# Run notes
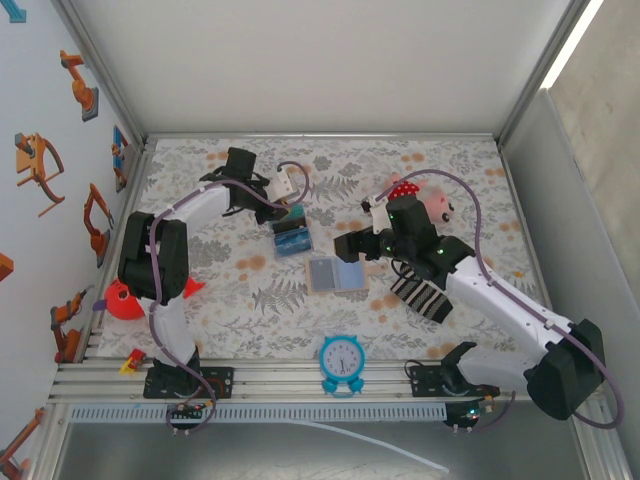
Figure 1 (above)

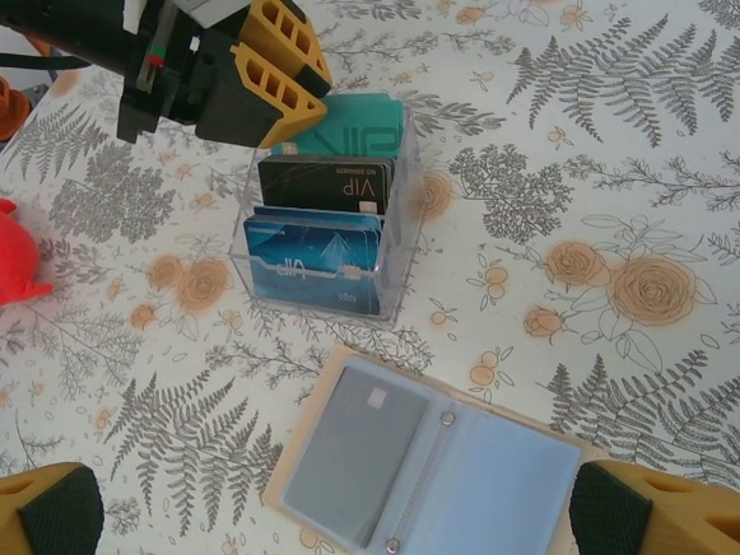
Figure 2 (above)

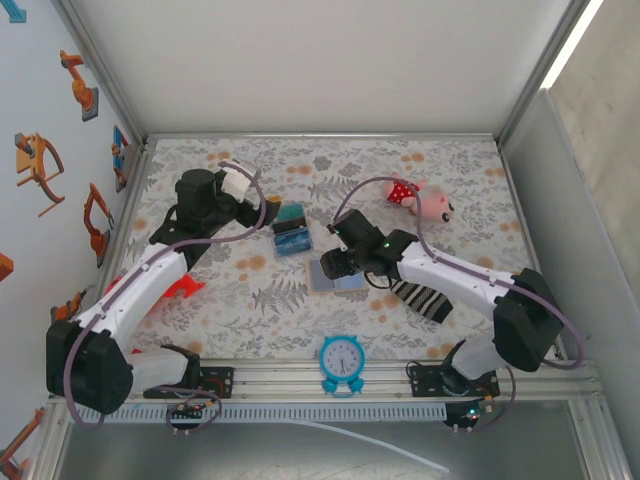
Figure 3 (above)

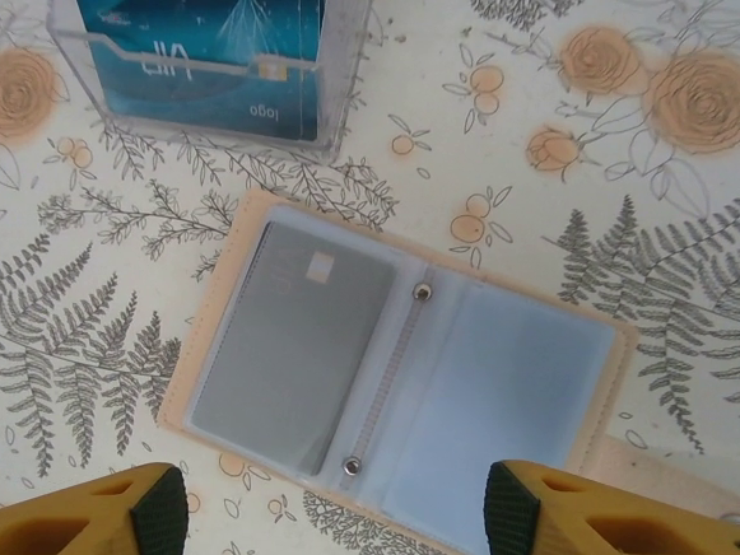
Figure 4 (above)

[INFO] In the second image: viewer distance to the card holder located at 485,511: 10 inches
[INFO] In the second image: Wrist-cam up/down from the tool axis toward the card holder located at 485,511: Down
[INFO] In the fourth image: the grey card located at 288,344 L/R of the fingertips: Left
